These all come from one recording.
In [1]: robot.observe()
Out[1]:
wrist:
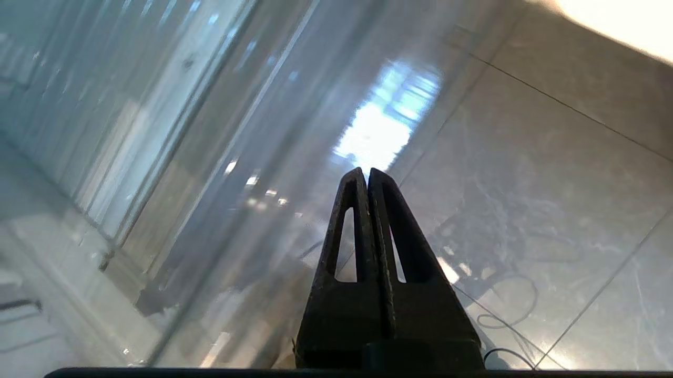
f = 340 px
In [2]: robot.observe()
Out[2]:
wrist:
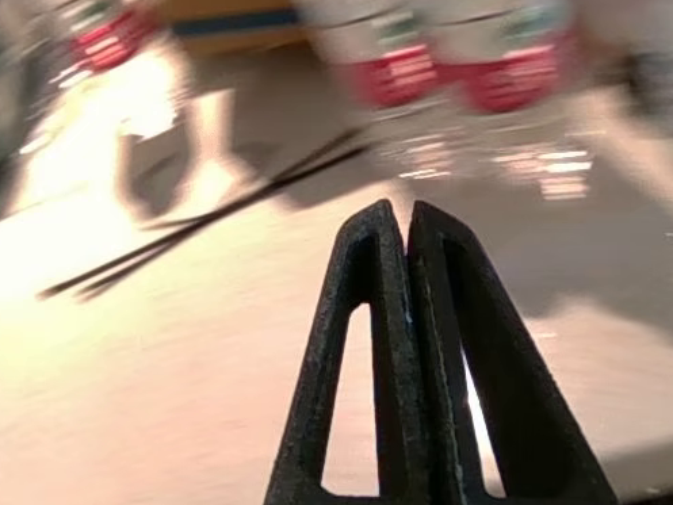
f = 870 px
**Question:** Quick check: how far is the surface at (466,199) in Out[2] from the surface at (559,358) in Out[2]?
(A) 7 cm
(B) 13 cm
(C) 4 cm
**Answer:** B

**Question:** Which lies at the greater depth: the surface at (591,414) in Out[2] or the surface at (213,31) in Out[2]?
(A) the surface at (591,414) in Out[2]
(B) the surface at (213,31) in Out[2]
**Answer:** B

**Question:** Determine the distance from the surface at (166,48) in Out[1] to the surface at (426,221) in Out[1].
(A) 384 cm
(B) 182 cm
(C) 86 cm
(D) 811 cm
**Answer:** C

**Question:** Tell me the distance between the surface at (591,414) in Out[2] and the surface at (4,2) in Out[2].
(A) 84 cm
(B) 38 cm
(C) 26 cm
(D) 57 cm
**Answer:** D

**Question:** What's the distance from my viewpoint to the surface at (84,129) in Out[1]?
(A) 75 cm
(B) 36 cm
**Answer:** B

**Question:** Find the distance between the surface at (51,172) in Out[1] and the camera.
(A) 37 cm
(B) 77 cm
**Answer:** A

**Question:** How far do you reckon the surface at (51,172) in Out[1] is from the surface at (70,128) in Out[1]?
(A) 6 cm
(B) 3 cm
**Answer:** A

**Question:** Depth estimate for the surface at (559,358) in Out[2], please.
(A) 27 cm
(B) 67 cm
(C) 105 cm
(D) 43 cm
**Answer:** D

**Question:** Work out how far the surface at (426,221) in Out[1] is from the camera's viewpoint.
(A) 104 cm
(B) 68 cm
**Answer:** A

